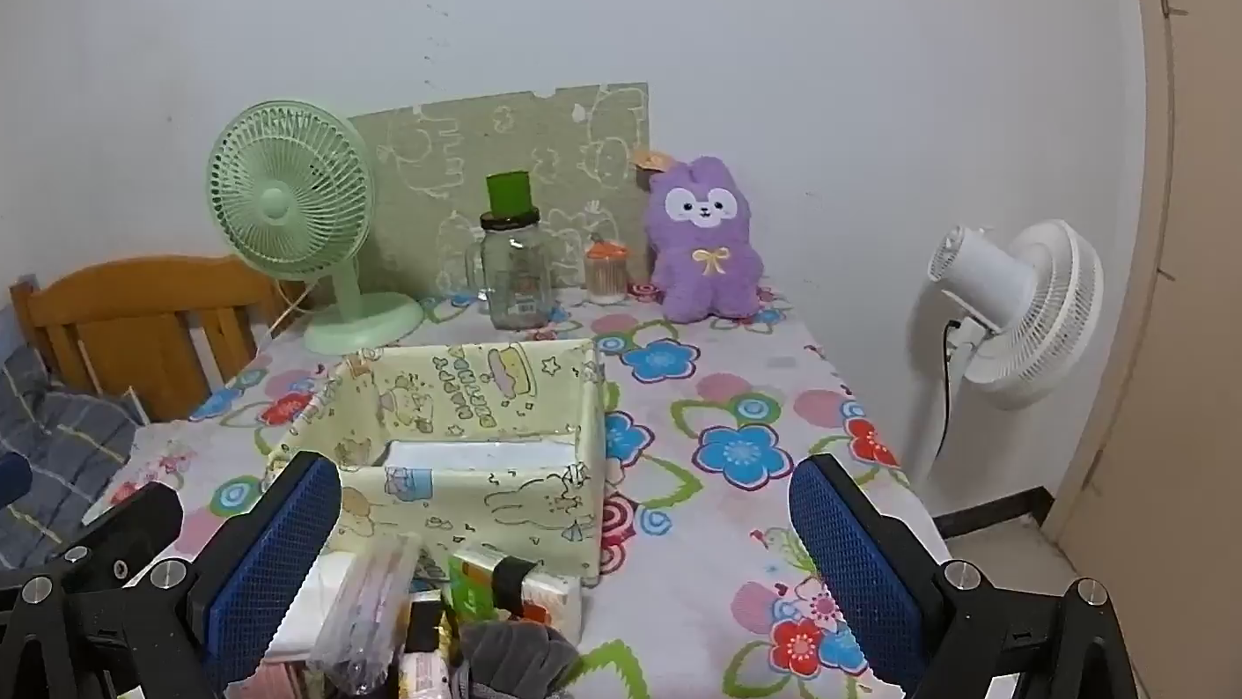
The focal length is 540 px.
**Question:** If the white fan near (1030,301) slid steadily leftward across the picture while the purple plush rabbit stayed put, would their side-to-side gap shrink at first?
**Answer:** Yes.

**Question:** Is the list [the purple plush rabbit, the white fan near (1030,301)] already sorted by image x from largest to smallest, with x growing rightward?
**Answer:** No.

**Question:** Which edge of the photo, left or right, is the green fan near (286,170) farther from?
**Answer:** Right.

